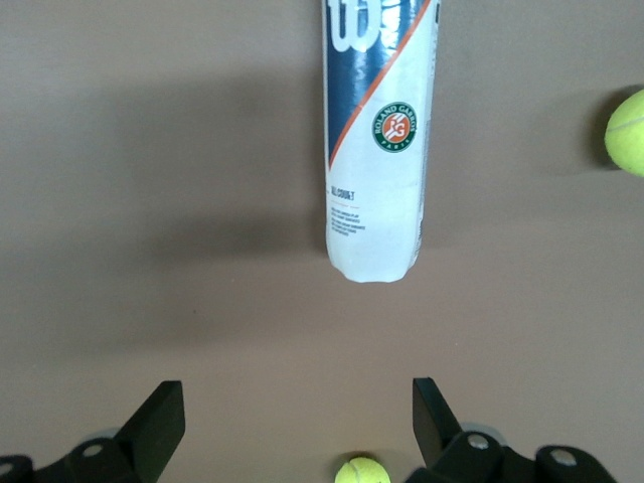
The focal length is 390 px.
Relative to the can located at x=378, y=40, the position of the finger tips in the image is lower.
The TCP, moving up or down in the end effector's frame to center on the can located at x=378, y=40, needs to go 17 cm up.
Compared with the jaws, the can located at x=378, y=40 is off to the right.
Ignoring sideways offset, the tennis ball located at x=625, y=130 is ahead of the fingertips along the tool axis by 13 cm.
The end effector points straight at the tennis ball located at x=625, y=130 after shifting 23 cm to the right and 13 cm up.
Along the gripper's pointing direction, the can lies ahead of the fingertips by 8 cm.
